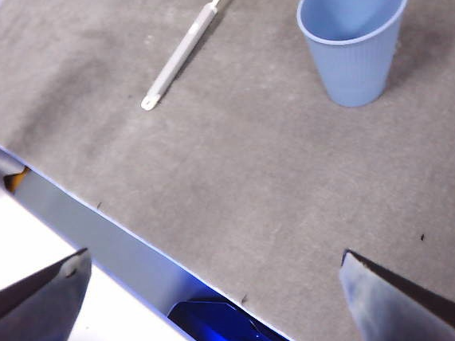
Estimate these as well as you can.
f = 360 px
Which gripper-frame move puts the fingers right at the cup? Tell me briefly.
10.5 cm right, 6.2 cm up and 19.7 cm forward in the gripper frame.
